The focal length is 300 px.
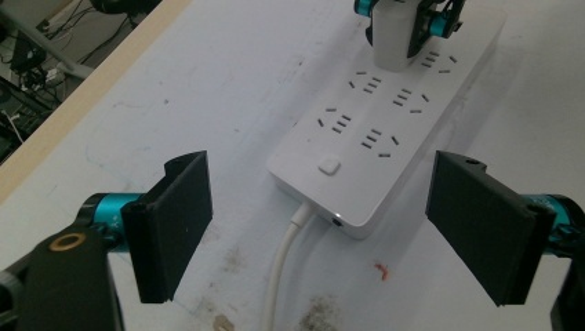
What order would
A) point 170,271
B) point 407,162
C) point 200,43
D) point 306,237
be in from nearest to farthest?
point 170,271
point 407,162
point 306,237
point 200,43

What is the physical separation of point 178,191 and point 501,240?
0.08 m

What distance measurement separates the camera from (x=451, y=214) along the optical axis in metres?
0.10

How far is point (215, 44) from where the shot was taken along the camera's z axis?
34.7 cm

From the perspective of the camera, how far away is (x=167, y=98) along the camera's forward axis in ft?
1.06

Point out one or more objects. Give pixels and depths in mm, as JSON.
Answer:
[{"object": "small red stain", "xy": [381, 271], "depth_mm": 197}, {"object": "strip", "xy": [385, 117], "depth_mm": 215}, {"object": "charger", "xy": [393, 37], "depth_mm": 211}]

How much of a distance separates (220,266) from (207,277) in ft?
0.04

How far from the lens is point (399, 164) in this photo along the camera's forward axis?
0.20 meters

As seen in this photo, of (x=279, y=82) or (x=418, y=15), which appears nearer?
(x=418, y=15)

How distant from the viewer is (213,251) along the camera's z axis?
0.752 feet

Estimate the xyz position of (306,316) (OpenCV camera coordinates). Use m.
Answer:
(0.009, 0.098, 0.194)

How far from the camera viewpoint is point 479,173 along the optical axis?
0.283 ft

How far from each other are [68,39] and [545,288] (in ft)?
7.48

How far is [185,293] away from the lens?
21.9cm

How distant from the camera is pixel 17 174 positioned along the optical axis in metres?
0.34

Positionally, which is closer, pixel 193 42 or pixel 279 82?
pixel 279 82

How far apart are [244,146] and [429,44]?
17.4cm

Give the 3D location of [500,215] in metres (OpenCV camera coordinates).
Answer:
(0.052, 0.012, 0.074)
